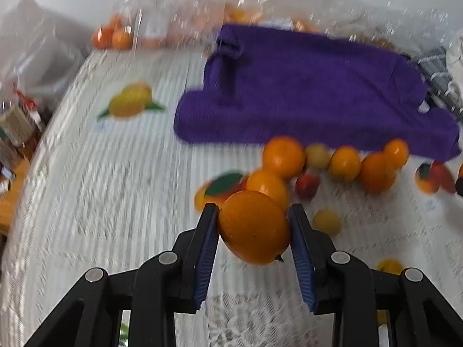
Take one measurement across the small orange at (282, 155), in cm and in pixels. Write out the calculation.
Actual size ≈ 3.9 cm
Edges: (265, 145), (303, 167)
Apparent size = √((303 − 265)² + (167 − 145)²) = 44 px
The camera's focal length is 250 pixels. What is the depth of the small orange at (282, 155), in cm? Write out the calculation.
Depth = focal length × actual size ÷ apparent size = 250 × 3.9 ÷ 44 = 22.2 cm
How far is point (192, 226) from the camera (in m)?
0.191
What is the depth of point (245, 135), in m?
0.243
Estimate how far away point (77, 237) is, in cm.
16.5
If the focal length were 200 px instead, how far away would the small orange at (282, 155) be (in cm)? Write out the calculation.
Depth = focal length × actual size ÷ apparent size = 200 × 3.9 ÷ 44 = 17.7 cm
